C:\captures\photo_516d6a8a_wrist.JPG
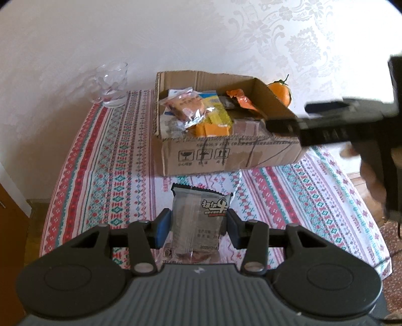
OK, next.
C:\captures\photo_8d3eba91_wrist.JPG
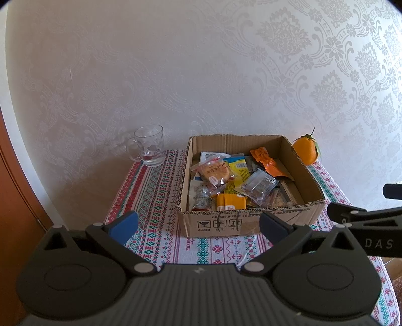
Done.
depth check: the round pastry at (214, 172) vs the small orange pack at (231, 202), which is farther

the round pastry

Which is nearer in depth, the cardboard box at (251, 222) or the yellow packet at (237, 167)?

the cardboard box

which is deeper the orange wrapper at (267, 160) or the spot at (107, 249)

the orange wrapper at (267, 160)

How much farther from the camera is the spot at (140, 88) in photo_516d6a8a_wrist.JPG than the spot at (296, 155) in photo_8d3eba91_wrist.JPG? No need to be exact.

7 cm

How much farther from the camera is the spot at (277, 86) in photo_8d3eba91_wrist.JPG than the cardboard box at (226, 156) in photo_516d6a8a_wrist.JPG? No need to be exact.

19 cm

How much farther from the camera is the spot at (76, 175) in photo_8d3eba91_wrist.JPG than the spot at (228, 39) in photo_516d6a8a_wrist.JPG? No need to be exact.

22 cm

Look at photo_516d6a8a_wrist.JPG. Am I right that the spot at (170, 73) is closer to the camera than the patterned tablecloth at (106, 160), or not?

nope

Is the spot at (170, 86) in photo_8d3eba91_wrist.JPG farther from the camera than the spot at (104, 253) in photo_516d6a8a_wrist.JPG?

yep

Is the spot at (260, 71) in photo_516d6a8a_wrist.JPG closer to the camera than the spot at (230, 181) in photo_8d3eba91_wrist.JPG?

nope

